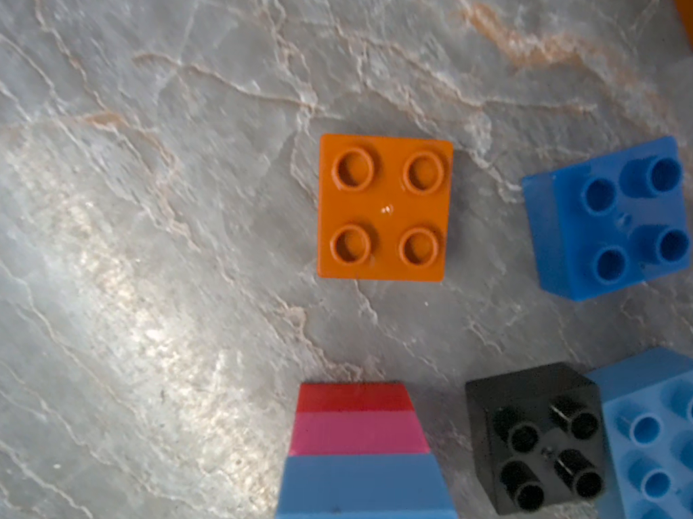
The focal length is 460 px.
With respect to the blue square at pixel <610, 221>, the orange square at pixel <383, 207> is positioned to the left in the frame.
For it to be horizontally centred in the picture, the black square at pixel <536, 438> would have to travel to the left.
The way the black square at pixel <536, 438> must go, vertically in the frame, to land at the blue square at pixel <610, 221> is up.
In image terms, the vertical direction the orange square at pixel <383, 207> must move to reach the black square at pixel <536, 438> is down.
